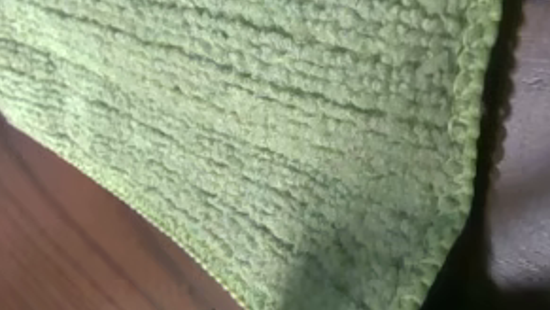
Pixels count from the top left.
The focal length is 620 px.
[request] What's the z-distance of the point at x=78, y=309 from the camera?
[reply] 21 centimeters.
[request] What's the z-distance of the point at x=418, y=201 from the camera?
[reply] 8 centimeters.
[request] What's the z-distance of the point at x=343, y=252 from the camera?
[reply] 9 centimeters.
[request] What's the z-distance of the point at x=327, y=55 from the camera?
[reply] 9 centimeters.
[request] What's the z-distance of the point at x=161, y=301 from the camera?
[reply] 16 centimeters.
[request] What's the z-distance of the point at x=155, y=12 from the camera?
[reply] 12 centimeters.
